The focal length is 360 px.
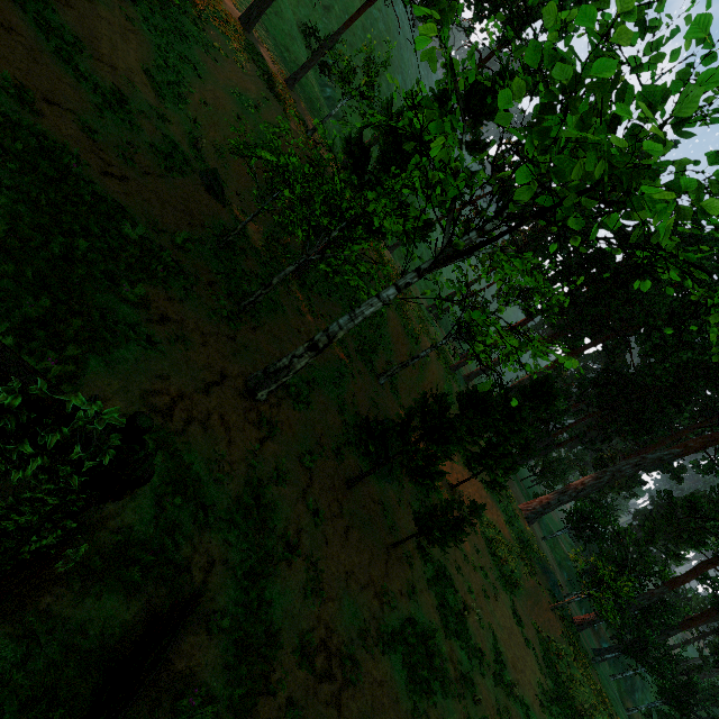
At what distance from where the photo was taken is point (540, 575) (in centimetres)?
2789

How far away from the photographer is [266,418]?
10.8m

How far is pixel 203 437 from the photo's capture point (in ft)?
27.3

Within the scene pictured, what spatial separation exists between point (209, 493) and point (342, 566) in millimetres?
4894

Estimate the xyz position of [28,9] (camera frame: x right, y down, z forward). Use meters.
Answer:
(-10.22, -10.81, 11.10)

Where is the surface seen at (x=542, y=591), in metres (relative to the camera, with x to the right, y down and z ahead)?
(12.87, 16.35, 25.34)

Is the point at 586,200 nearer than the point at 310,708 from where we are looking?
Yes

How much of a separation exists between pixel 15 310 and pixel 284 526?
7.22 meters

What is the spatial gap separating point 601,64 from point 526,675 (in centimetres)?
2294

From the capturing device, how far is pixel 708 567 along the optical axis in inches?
1025

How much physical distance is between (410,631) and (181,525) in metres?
8.20

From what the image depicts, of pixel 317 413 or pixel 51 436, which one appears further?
pixel 317 413

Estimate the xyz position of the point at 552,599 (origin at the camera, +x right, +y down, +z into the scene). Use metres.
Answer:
(14.21, 17.69, 26.52)

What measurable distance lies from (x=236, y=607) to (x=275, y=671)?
1.42 metres

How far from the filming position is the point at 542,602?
79.2 ft

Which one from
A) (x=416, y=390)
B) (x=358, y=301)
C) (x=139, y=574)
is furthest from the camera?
(x=416, y=390)

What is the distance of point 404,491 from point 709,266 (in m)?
35.9

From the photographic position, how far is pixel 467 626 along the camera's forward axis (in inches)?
582

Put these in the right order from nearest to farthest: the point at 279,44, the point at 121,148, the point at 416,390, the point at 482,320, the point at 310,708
the point at 310,708
the point at 482,320
the point at 121,148
the point at 416,390
the point at 279,44

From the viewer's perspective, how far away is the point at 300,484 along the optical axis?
425 inches

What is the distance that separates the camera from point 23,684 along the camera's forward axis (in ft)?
13.3

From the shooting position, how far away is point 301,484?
10852 mm

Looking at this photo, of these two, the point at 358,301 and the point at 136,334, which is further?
the point at 358,301
